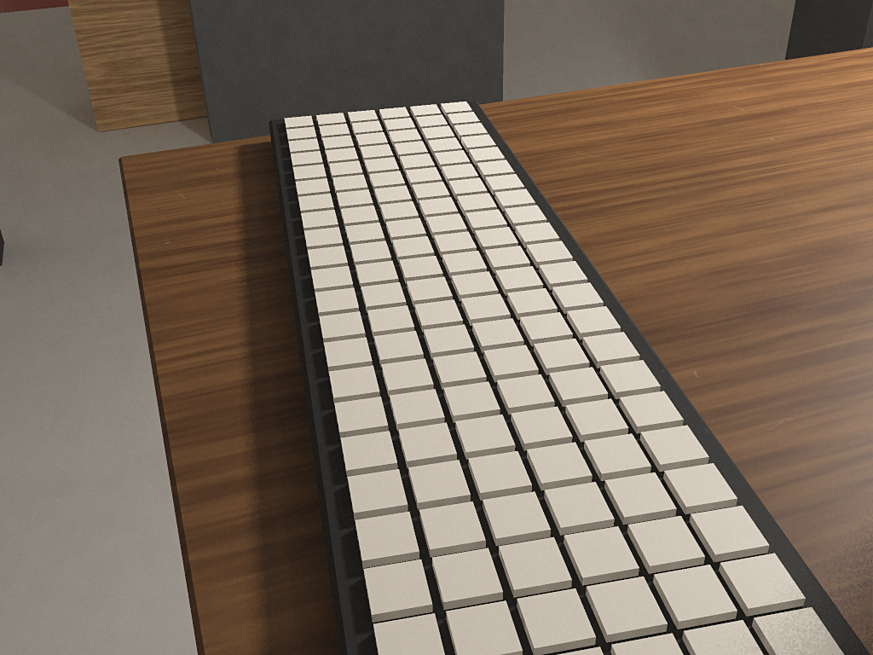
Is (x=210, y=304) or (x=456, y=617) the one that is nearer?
(x=456, y=617)

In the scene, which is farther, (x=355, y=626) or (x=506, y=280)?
(x=506, y=280)

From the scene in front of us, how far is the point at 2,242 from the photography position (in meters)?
2.132

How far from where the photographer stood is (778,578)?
0.807 ft

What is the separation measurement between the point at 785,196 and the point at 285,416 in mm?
296

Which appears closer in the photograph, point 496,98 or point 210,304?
point 210,304

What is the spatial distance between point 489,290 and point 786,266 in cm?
14.5

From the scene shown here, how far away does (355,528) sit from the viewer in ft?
0.884

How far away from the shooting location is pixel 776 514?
0.949 ft

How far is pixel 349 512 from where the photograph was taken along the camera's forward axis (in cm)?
27.5

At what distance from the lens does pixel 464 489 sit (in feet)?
0.911

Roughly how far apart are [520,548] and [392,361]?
10.2 cm

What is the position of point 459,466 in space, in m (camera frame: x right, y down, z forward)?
(0.007, 0.043, 0.287)

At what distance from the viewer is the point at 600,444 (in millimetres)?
294

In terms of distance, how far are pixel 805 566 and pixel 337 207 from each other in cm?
27.8

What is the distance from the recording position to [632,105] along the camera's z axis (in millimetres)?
604

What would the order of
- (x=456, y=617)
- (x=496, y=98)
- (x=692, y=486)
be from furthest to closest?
1. (x=496, y=98)
2. (x=692, y=486)
3. (x=456, y=617)

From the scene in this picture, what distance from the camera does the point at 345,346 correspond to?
34.4 cm

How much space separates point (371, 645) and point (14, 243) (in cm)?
217.8

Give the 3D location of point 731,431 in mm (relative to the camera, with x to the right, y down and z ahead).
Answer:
(103, 37, 324)

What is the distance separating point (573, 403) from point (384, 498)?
0.255 ft

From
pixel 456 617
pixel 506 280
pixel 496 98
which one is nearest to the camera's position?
pixel 456 617

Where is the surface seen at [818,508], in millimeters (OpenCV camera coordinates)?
(120, 57, 291)
